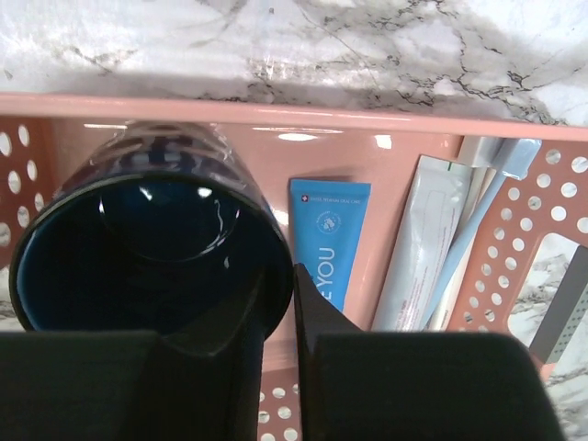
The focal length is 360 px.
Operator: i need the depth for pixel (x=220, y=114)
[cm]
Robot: 10.5cm
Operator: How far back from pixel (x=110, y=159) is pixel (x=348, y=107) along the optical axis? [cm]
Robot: 9.3cm
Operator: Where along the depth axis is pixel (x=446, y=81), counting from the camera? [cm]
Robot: 21.3cm
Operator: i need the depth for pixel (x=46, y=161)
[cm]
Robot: 16.3cm
